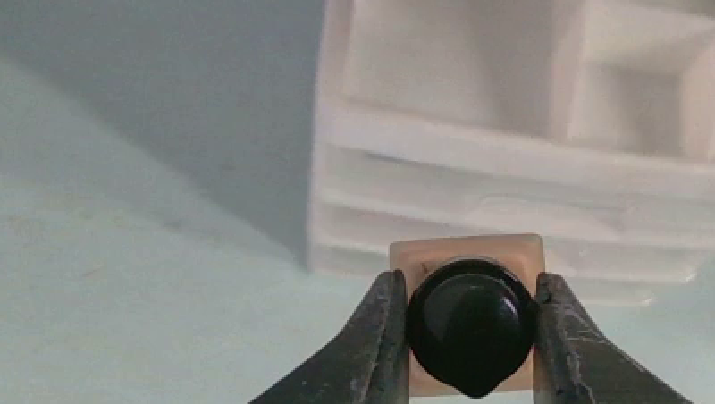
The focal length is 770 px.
- Could you figure out which of the point at (x=342, y=315) and the point at (x=558, y=54) is farther away?
- the point at (x=342, y=315)
- What distance separates the point at (x=426, y=195) from the point at (x=558, y=54)?
- 9.3 centimetres
- What is the direct line distance between the point at (x=342, y=315) and the point at (x=118, y=50)?
- 23.7 centimetres
